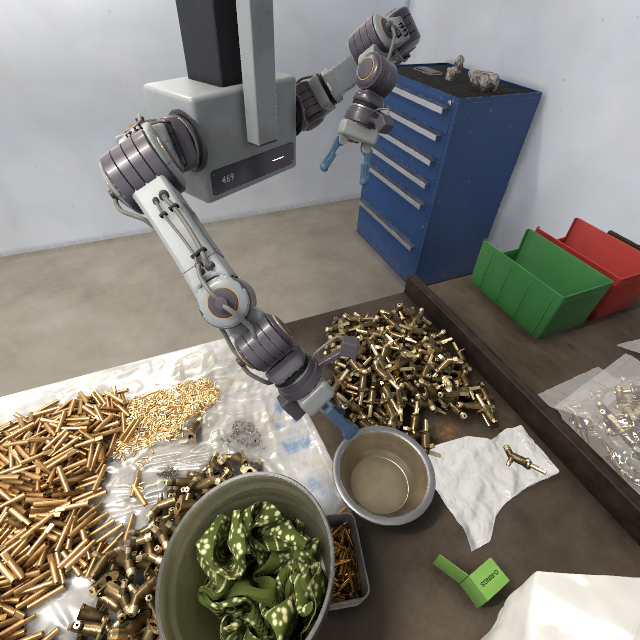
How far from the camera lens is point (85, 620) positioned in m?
0.454

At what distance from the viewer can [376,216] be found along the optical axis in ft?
7.549

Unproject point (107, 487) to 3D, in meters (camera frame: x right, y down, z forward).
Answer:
(-0.319, 0.251, 0.580)

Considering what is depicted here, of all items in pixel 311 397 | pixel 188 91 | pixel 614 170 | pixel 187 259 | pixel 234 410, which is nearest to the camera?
pixel 187 259

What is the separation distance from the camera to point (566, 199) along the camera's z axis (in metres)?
1.724

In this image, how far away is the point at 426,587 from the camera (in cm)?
50.3

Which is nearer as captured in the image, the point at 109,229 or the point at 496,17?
the point at 496,17

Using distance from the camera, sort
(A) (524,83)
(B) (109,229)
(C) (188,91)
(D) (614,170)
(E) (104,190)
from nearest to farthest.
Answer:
(C) (188,91) → (D) (614,170) → (A) (524,83) → (E) (104,190) → (B) (109,229)

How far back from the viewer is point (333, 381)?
0.712m

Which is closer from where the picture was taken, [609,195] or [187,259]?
[187,259]

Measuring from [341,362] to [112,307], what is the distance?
5.445 ft

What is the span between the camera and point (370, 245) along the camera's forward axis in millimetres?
2526

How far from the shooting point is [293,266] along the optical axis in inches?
91.72

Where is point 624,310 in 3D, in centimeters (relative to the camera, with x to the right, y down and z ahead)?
(73.9, -2.3, 93.8)

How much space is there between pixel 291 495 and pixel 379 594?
18.6 centimetres

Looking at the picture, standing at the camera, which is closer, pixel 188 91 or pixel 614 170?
pixel 188 91

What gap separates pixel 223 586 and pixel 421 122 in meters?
1.926

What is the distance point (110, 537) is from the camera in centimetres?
53.1

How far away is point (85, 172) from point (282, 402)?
2.291 m

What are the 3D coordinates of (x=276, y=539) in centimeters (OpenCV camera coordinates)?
(-5.1, 25.7, 45.2)

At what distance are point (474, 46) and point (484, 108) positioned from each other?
609 millimetres

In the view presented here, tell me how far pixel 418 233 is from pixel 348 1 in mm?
1391

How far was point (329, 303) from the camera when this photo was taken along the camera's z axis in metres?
2.090
